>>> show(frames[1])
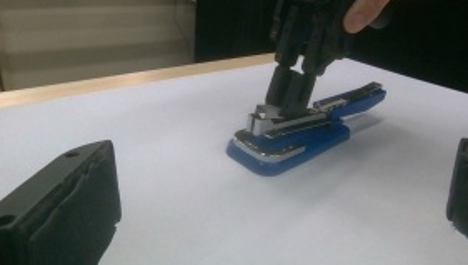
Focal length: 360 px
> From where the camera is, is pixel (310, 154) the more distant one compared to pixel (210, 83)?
no
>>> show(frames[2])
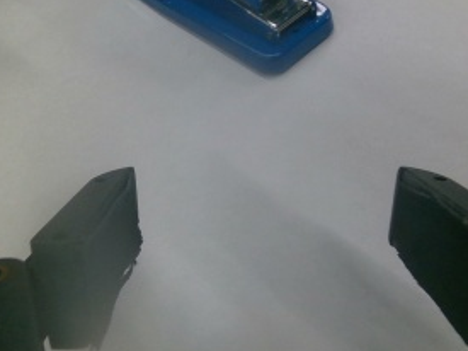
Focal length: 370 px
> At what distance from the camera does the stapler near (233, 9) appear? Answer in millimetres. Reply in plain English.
179 mm from the camera.
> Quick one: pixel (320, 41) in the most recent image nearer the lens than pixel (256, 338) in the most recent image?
no
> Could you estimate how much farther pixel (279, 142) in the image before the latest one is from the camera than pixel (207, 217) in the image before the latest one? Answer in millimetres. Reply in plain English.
Close to 66 mm.
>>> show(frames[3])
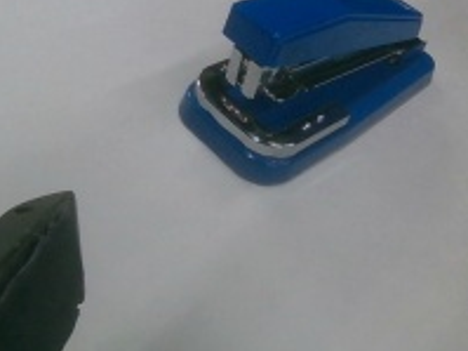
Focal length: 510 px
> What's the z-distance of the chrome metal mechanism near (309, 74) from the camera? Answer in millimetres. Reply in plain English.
Maybe 206 mm.
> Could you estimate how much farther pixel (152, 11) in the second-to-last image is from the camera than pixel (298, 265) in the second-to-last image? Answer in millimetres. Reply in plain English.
Close to 83 mm.
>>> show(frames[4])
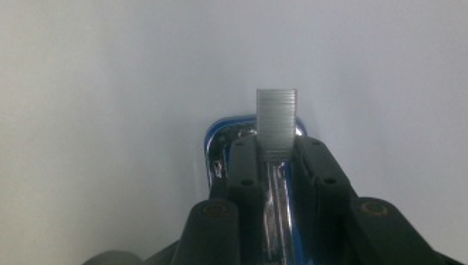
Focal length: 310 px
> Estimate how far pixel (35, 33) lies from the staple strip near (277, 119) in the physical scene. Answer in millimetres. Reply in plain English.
Just about 162 mm.
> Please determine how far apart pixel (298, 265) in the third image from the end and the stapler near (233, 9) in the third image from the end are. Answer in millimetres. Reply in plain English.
124 mm
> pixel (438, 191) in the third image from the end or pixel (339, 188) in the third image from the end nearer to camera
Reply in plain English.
I'd say pixel (438, 191) in the third image from the end.
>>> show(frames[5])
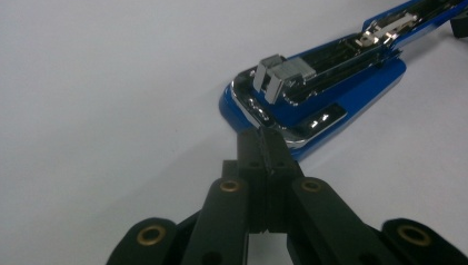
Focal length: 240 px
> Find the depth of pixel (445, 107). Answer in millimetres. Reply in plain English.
About 167 mm from the camera.
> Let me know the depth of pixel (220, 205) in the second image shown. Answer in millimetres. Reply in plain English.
149 mm, roughly.
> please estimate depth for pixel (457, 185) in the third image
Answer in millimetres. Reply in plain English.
Approximately 219 mm.
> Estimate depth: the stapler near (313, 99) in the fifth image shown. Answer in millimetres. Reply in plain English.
Approximately 130 mm.
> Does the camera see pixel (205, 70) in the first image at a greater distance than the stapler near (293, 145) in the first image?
yes
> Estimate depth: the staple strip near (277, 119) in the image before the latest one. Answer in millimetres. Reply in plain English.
Depth: 99 mm.
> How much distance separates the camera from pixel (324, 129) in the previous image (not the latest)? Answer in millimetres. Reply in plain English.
That's 174 mm.
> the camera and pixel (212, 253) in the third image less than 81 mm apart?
no
